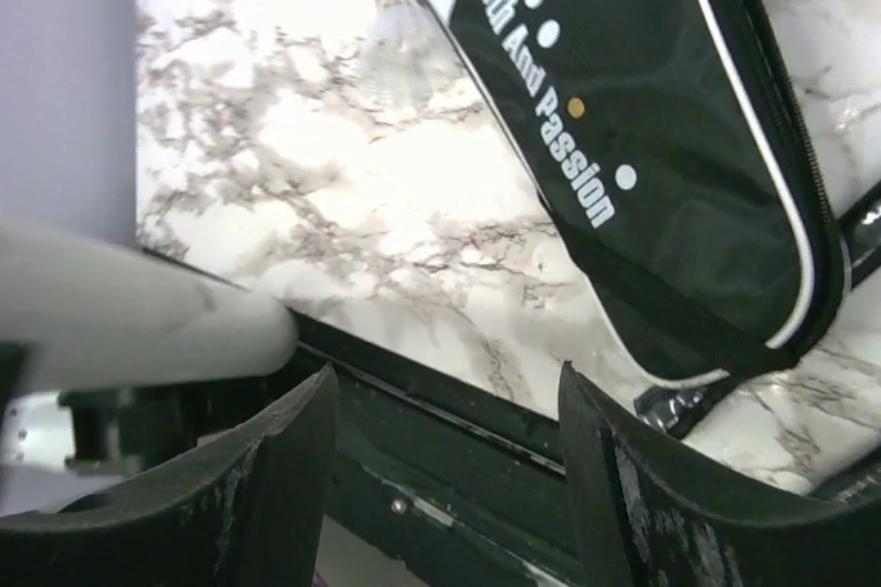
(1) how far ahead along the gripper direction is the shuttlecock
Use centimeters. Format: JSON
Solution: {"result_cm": 29.7}
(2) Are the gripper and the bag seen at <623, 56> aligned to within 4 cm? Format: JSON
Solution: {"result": false}
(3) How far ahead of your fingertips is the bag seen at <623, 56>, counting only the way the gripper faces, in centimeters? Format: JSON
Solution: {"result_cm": 15.9}
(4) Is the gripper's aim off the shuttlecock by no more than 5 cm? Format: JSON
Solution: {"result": false}
